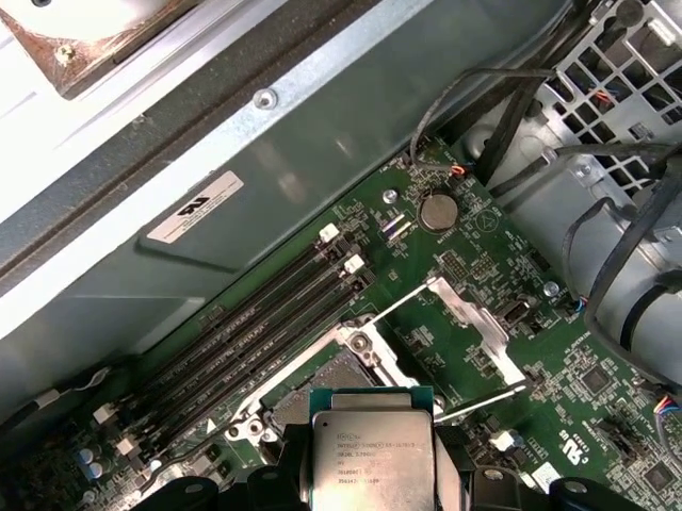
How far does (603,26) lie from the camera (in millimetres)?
180

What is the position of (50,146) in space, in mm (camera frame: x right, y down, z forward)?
(-184, -73, 263)

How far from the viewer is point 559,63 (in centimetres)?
21.5

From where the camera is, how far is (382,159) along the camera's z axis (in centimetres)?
23.0

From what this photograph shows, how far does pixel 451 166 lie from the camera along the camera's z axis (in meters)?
0.229

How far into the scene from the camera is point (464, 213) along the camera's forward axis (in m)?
0.233

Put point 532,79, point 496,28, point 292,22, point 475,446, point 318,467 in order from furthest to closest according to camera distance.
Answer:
1. point 532,79
2. point 475,446
3. point 496,28
4. point 318,467
5. point 292,22

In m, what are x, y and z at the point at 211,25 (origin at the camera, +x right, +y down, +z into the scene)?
(-0.082, -0.150, 0.264)

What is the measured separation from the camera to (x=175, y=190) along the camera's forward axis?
85 millimetres

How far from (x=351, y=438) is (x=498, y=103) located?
21.1cm

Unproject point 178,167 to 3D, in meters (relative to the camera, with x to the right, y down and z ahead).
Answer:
(-0.033, -0.019, 0.085)

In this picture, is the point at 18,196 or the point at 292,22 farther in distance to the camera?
the point at 18,196

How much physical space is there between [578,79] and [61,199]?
232 mm

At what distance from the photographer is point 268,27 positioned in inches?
3.35

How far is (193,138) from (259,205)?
0.250 ft

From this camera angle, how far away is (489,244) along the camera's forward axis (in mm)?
231

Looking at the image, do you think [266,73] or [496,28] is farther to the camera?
[496,28]

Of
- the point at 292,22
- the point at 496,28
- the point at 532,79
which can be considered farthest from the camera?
the point at 532,79

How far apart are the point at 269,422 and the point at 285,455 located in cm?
10.5

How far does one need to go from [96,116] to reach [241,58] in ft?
0.748

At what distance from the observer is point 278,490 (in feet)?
0.339

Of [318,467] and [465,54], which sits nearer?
[318,467]

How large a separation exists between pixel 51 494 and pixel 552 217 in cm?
32.0
